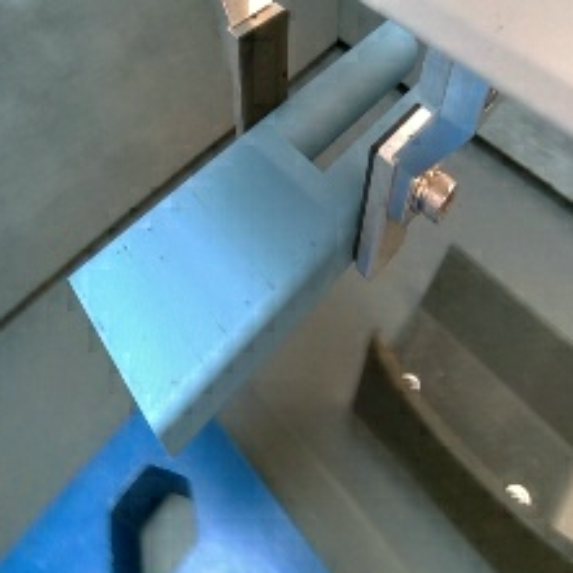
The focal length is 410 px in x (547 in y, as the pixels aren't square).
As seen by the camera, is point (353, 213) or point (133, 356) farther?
point (353, 213)

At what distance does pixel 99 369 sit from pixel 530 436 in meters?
0.284

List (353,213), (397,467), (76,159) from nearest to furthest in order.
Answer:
(353,213)
(397,467)
(76,159)

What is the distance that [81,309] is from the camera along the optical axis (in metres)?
0.301

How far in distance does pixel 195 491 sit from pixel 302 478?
0.245ft

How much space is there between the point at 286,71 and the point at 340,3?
1.043ft

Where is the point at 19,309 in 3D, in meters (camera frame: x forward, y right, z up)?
(0.298, -0.197, -0.013)

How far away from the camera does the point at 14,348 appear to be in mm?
289

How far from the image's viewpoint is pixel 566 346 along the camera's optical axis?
24.5 centimetres

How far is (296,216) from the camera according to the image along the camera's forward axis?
13.1cm

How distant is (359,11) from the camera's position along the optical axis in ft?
1.358

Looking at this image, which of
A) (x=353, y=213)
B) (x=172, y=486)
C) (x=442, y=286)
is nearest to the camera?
(x=353, y=213)

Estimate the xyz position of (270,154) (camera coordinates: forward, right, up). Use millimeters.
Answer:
(143, -6, 35)

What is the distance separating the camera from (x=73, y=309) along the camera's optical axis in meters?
0.302

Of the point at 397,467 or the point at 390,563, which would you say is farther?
the point at 397,467

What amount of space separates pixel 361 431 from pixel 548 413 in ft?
0.384

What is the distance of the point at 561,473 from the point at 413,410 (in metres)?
0.111

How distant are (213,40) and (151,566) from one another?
1.015 ft

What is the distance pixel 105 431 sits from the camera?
0.865 ft

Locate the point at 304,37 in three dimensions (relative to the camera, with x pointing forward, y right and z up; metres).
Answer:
(0.404, 0.018, 0.189)

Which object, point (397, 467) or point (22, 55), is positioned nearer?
point (397, 467)

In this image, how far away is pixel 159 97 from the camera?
0.335m

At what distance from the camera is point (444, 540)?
0.235 metres
